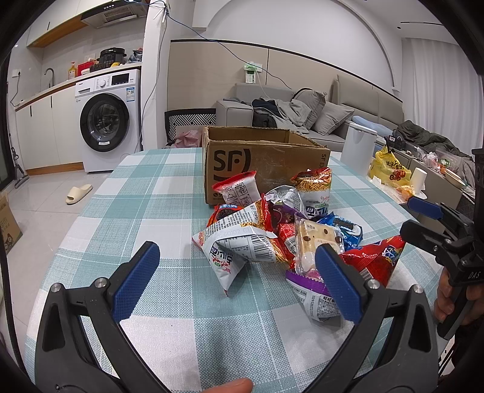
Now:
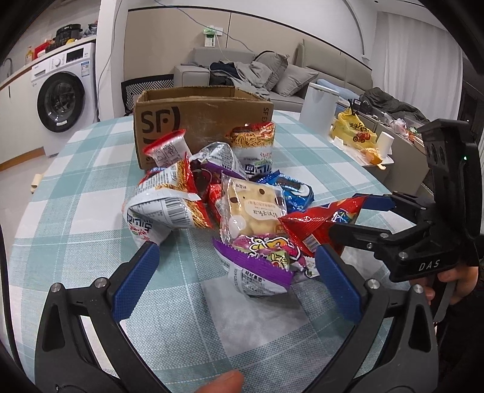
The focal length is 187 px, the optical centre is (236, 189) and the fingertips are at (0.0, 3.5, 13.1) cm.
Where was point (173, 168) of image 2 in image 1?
[253, 208]
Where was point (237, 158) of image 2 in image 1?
[302, 201]
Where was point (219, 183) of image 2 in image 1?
[288, 223]
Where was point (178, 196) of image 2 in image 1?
[261, 234]
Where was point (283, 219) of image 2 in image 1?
[343, 256]
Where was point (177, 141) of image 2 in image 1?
[248, 182]
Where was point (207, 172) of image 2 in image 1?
[278, 213]
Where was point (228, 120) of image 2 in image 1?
[291, 164]
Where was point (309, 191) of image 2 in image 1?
[360, 230]
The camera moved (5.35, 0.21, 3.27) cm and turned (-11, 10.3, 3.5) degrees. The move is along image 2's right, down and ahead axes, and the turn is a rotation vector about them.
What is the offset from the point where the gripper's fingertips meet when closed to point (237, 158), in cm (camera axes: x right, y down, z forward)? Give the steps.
Same point in image 1: (302, 201)
Lens distortion: too large to triangulate
Depth ≈ 28.2 cm
Right of the camera ≈ 0.0 cm
Down from the camera ≈ -4.8 cm
From the fingertips = (right, down, depth) - fingertips = (0.0, -4.8, 28.2) - (0.0, 3.5, 13.1) = (0.0, -8.3, 15.1) cm
Between the fingers? no
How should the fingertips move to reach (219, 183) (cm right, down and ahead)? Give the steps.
Same point in image 1: (288, 223)
Lens distortion: too large to triangulate
Depth ≈ 26.4 cm
Right of the camera = (x - centre x) * depth / focal length = (219 - 236) * 26.4 / 187 = -2.4 cm
Down from the camera = (y - centre y) * depth / focal length = (183 - 189) * 26.4 / 187 = -0.8 cm
From the fingertips = (right, down, depth) - fingertips = (-2.4, -0.8, 26.4) - (0.0, 3.5, 13.1) = (-2.4, -4.3, 13.3) cm
Between the fingers? no
